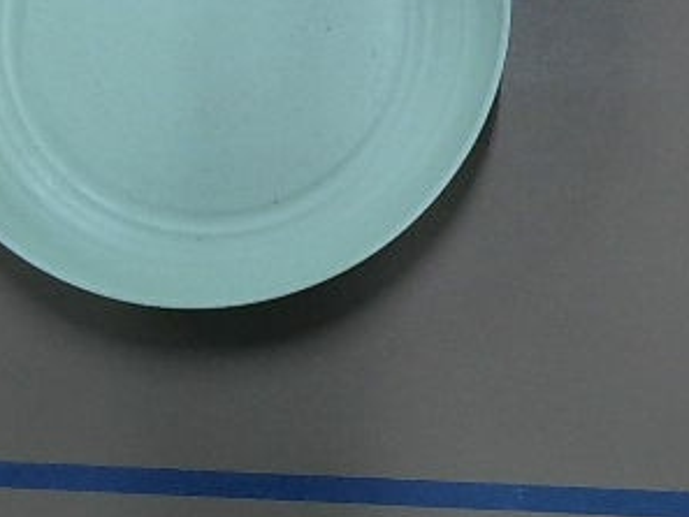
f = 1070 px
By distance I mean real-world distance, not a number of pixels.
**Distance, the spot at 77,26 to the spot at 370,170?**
13.0 centimeters

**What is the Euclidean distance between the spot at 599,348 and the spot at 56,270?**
20.5 centimeters

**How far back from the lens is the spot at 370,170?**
41.3 centimeters

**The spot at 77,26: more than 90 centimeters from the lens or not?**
no

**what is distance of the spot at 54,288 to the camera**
42.5 centimeters

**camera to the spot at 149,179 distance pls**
42.3 centimeters

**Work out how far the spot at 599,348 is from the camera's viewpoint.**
40.6 centimeters

